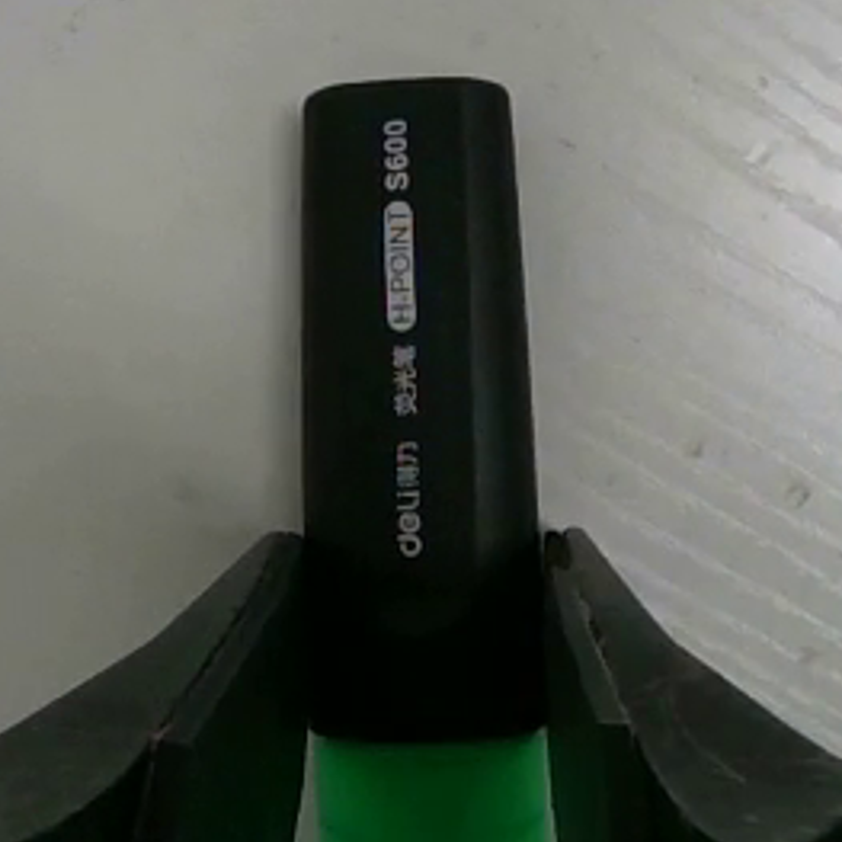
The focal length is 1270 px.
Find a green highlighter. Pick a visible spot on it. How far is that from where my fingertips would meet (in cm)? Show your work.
Where the fingertips would meet: at (429, 563), depth ≈ 14.9 cm
Green highlighter: at (421, 472), depth ≈ 14.0 cm
Forward = object depth - fingertip depth = 14.0 - 14.9 = -0.9 cm
Right of the fingertips ≈ -0.1 cm
Down from the fingertips ≈ -1.1 cm
Total distance = sqrt(forward^2 + right^2 + down^2) = sqrt((-0.9)^2 + (-0.1)^2 + (-1.1)^2) = 1.4 cm
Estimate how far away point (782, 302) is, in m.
0.151
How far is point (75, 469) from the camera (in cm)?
15.4
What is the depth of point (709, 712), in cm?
9.0
